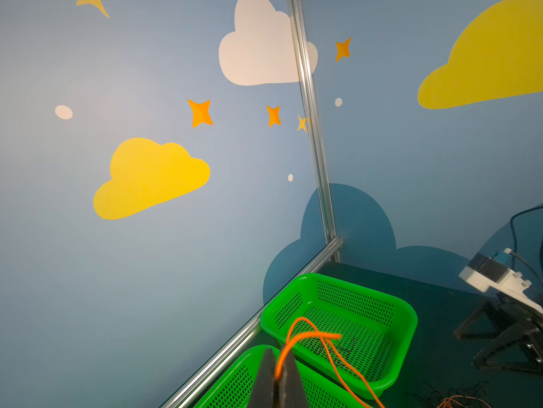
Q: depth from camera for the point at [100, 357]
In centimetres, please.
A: 43.7
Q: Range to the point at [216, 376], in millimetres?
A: 571
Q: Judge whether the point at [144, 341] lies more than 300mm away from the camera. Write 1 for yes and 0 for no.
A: 1
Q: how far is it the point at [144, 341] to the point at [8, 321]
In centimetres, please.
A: 22.4
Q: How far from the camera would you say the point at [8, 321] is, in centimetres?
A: 35.4
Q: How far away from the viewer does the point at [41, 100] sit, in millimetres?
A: 377
